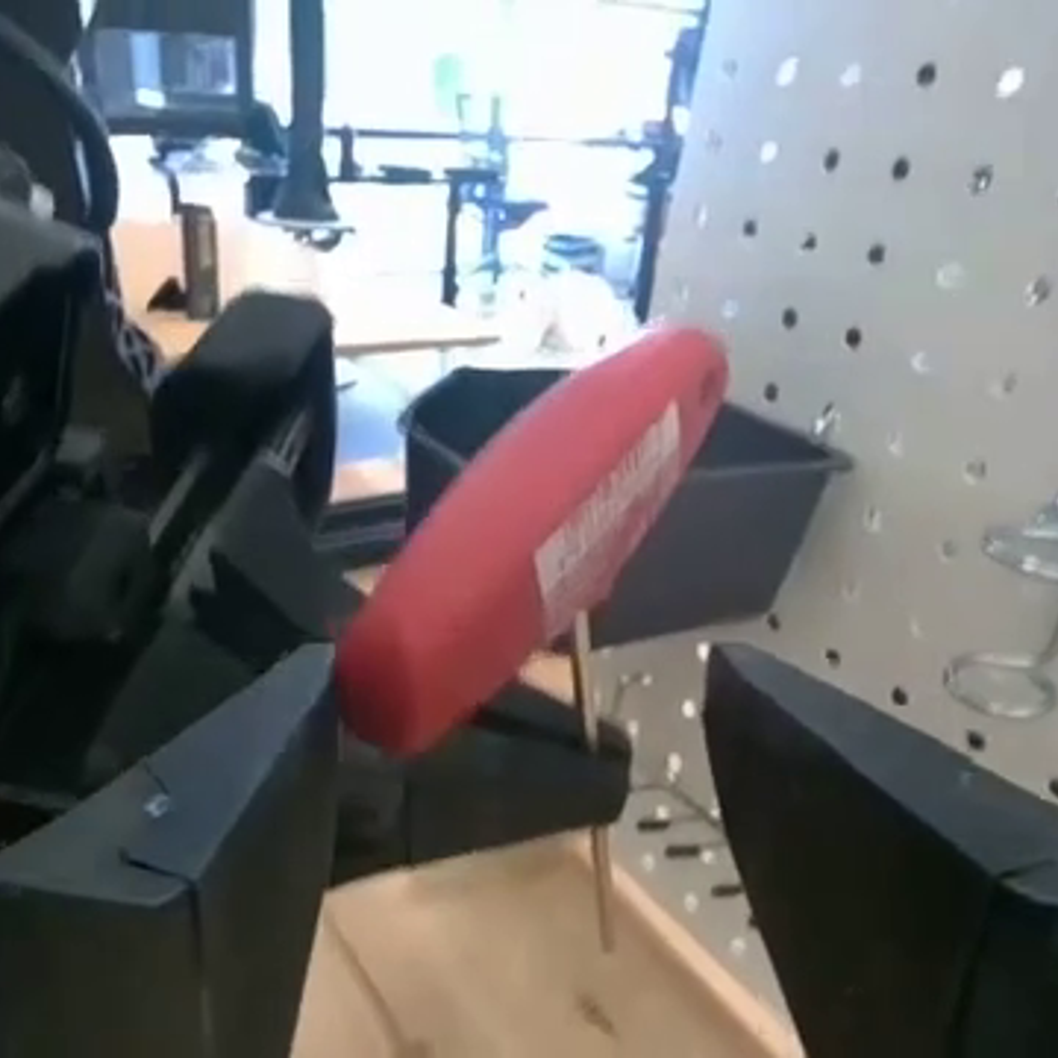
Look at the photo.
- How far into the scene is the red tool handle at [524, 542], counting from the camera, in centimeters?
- Roughly 11.1 centimeters
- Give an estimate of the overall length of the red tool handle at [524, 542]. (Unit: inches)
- Roughly 2.7 inches
